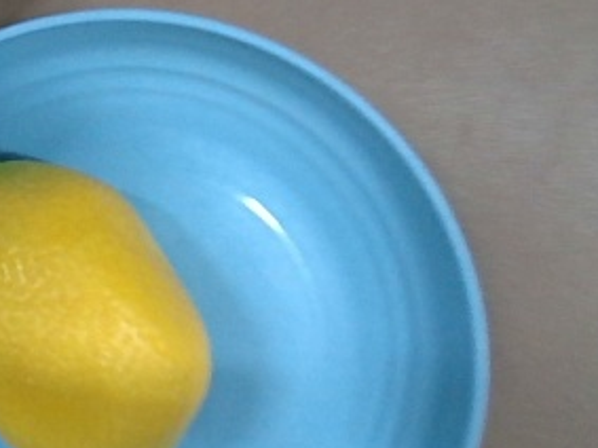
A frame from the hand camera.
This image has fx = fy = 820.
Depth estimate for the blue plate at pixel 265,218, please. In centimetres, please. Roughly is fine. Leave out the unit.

23

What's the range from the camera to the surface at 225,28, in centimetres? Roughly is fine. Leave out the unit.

21

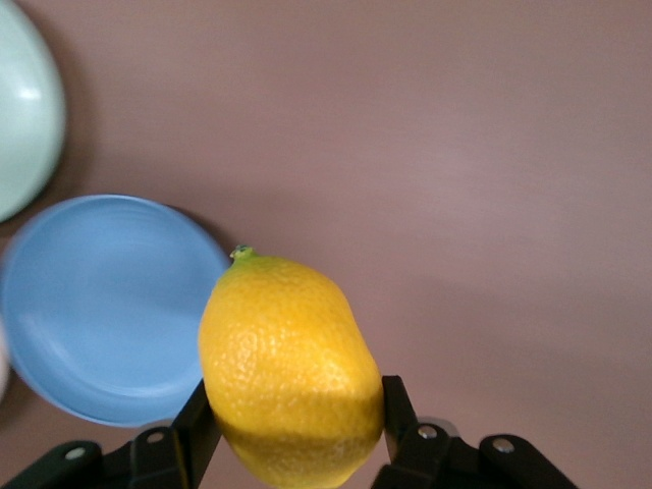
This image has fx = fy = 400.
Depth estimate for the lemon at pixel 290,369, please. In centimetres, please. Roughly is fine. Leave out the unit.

12

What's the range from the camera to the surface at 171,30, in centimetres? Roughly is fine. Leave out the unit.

31

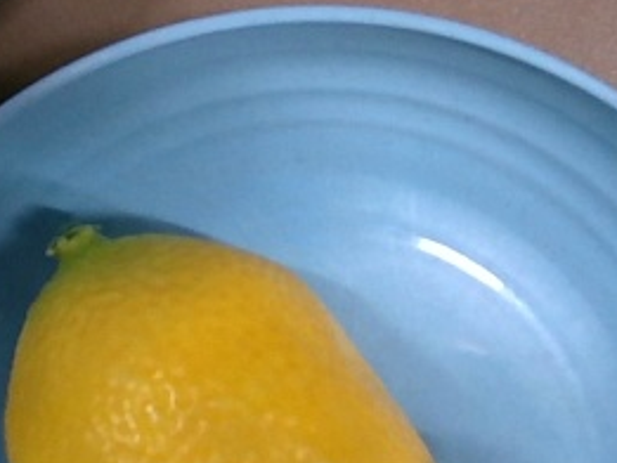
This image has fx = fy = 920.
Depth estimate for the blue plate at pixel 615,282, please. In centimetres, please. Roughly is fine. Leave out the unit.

17

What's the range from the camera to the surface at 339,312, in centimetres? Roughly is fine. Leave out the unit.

17

